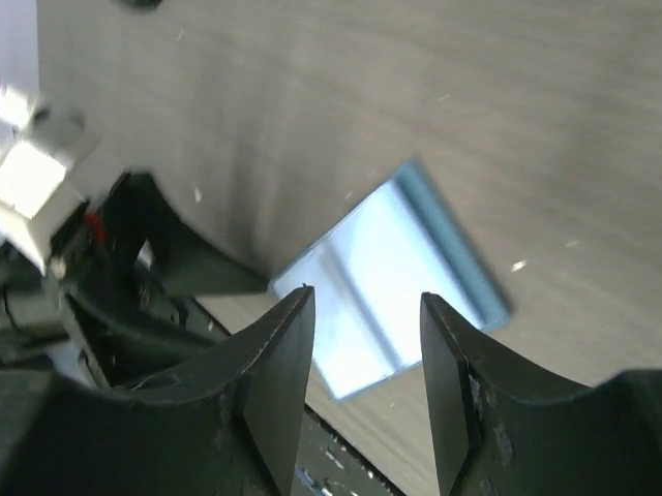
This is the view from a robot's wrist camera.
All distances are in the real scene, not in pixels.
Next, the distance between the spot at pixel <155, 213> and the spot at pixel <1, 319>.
105 millimetres
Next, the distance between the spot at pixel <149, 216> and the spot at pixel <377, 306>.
168 millimetres
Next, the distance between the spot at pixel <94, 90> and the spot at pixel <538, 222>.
458 millimetres
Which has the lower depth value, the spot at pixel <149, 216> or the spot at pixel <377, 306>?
the spot at pixel <377, 306>
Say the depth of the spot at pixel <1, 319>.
274 millimetres
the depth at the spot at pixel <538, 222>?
211 millimetres
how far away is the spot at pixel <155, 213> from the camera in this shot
315 millimetres
